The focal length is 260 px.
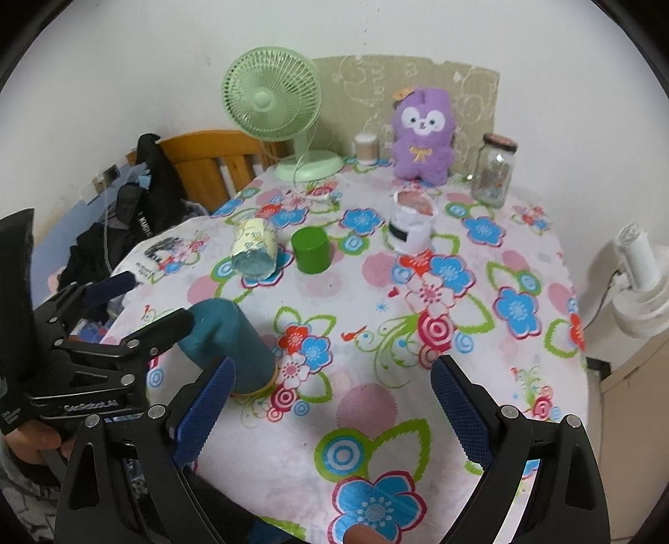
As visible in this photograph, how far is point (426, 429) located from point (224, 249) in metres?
0.405

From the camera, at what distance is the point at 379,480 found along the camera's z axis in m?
0.181

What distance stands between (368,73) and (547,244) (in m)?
0.533

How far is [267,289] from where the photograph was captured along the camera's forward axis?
0.347 m

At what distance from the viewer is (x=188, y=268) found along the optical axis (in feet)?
1.312

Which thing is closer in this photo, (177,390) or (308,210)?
(177,390)

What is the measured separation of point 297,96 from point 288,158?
0.248 meters

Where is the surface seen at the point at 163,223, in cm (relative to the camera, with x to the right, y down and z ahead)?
(-68.3, -25.4, 85.8)

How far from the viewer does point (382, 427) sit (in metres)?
0.217

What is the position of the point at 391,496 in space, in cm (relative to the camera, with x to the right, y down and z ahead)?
(5.3, 18.8, 16.9)

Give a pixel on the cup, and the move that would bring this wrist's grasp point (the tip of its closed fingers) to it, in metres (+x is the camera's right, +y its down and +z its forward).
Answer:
(234, 339), offset (-0.076, 0.004, 0.056)

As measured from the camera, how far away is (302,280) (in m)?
0.352

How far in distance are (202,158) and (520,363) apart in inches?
41.03

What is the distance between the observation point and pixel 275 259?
34.3cm

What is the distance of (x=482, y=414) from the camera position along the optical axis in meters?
0.067

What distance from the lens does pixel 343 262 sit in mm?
366

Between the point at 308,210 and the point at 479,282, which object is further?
the point at 308,210

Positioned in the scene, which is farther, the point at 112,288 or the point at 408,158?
the point at 408,158
